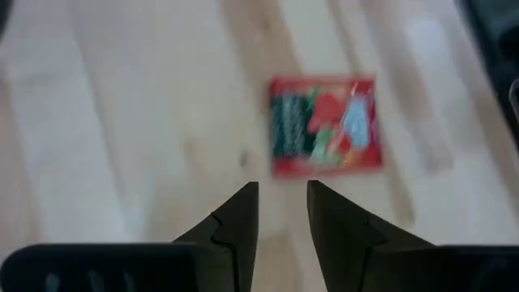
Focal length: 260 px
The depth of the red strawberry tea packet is 17.1 centimetres.
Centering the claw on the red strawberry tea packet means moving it 3.0 centimetres right and 1.8 centimetres up.
